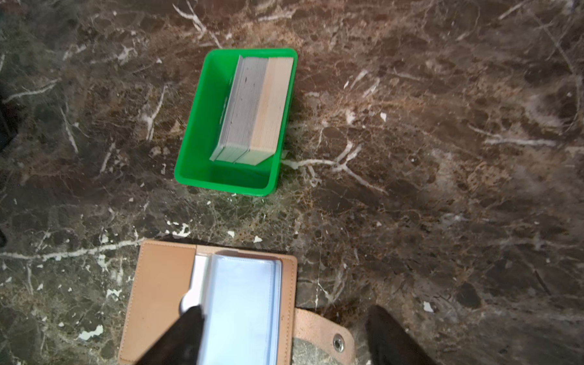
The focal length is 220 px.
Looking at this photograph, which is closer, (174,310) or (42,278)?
(174,310)

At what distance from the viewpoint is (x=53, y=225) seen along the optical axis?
255mm

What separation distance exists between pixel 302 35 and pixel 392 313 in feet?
0.906

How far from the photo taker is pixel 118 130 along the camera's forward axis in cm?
27.3

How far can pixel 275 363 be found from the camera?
6.67 inches

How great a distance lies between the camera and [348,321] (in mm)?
176

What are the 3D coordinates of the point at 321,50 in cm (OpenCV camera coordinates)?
(3.1, -13.5, 24.6)

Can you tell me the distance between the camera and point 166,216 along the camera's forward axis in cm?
23.0

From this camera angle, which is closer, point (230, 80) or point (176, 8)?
point (230, 80)

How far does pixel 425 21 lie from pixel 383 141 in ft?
0.419

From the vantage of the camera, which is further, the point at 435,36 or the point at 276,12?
the point at 276,12

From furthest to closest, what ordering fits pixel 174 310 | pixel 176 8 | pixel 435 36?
1. pixel 176 8
2. pixel 435 36
3. pixel 174 310

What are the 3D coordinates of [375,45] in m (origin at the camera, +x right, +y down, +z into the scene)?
(0.086, -0.132, 0.236)

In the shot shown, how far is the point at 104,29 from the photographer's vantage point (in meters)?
0.327

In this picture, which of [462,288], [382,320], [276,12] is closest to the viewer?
[382,320]

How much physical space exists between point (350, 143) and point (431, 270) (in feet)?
0.398

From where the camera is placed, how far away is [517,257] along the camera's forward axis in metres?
0.169

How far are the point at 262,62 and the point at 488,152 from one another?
0.682ft

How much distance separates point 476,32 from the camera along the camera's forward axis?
0.220m

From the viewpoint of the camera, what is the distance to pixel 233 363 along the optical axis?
0.564 ft

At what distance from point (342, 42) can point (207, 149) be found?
0.180 metres

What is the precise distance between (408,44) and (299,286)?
9.65 inches

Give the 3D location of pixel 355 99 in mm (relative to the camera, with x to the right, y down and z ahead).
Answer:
(63, -77, 225)
